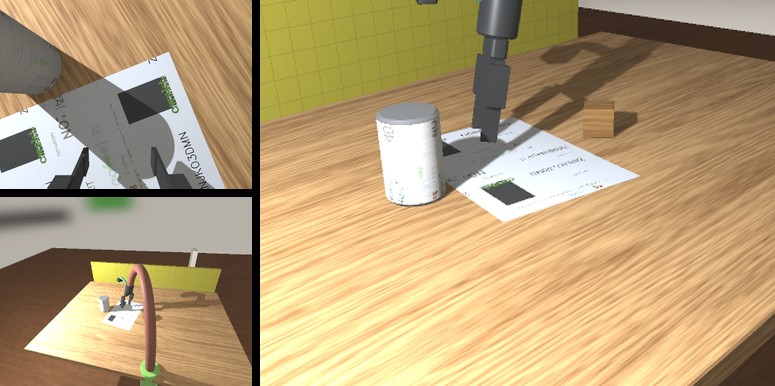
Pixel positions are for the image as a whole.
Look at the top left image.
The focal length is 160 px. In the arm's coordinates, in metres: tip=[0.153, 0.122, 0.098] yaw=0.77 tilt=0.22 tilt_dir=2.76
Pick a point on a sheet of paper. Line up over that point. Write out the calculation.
Sheet of paper: at (104, 127)
Spot straight below the gripper: (121, 149)
Error right in the picture: about -0.022 m
Error up in the picture: about 0.028 m
Picture right, in the arm's axes = (cos(yaw), sin(yaw)) = (cos(0.77), sin(0.77)) = (0.718, 0.696)
Picture up, in the arm's axes = (-sin(yaw), cos(yaw)) = (-0.696, 0.718)
Move = error right * picture right + error up * picture up = -0.022 * (0.718, 0.696) + 0.028 * (-0.696, 0.718) = (-0.035, 0.005) m
Target = tip + move = (0.153, 0.122) + (-0.035, 0.005) = (0.118, 0.127) m
Distance to move = sqrt((-0.035)^2 + 0.005^2) = 0.035 m
Lined up before the move (within 0.02 m)? 0.035 >= 0.02, so no
